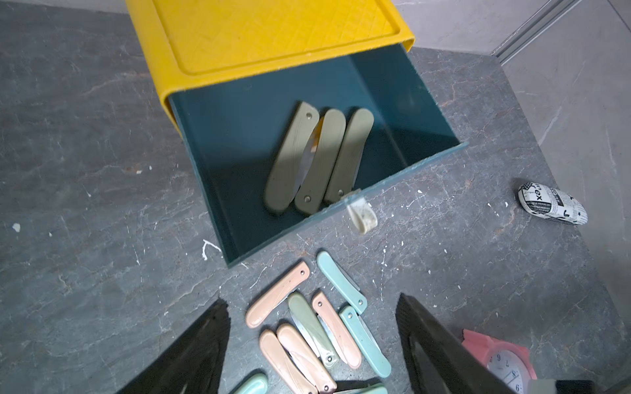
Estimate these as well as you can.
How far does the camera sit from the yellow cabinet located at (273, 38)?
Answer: I'd estimate 0.140 m.
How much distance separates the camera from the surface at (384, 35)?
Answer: 0.170 m from the camera.
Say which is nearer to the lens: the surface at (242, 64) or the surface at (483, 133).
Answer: The surface at (242, 64) is closer.
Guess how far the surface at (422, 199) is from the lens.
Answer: Somewhere near 0.404 m.
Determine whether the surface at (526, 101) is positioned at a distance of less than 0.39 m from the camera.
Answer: no
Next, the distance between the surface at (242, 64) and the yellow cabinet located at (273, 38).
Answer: They're about 0.029 m apart.
